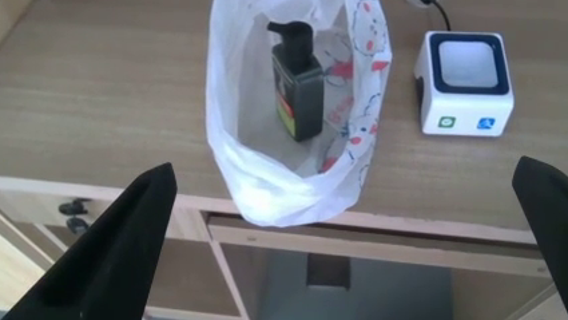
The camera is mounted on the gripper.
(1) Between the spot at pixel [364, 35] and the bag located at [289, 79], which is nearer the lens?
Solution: the bag located at [289, 79]
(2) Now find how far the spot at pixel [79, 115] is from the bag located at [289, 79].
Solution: about 28.0 centimeters
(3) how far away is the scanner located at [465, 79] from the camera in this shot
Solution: about 50.7 centimeters
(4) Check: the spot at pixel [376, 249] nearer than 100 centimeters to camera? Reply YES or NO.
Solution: YES
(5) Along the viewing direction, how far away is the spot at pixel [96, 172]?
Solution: about 51.2 centimeters
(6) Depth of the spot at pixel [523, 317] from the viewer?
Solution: about 71.8 centimeters
